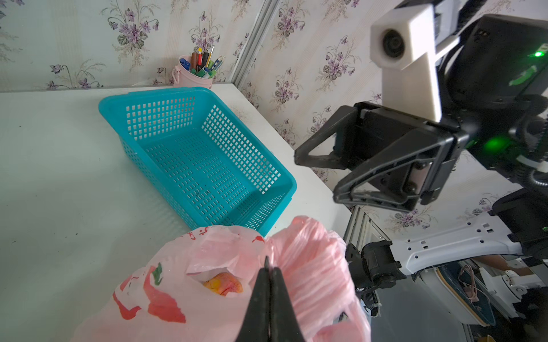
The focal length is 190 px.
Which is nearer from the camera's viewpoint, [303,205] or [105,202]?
[105,202]

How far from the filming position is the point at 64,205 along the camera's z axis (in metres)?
0.30

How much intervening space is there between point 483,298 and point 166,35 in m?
1.39

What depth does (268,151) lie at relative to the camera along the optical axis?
500mm

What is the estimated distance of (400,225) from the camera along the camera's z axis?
0.75m

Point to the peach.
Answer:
(222,285)

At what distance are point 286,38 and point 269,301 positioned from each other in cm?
83.6

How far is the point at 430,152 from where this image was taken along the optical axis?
0.479ft

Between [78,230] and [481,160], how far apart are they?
0.51 metres

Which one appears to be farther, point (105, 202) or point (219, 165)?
point (219, 165)

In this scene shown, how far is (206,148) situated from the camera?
0.52 metres

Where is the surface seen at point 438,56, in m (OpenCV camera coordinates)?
(0.119, -0.075, 0.136)

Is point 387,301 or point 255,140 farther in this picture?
point 387,301

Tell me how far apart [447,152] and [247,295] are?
17.7 centimetres

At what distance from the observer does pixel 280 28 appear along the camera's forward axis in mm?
729

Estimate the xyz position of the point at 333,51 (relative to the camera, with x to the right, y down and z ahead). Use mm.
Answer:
(219, -383, 671)

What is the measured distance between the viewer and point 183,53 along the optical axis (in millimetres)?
603

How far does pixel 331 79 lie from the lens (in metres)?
0.70
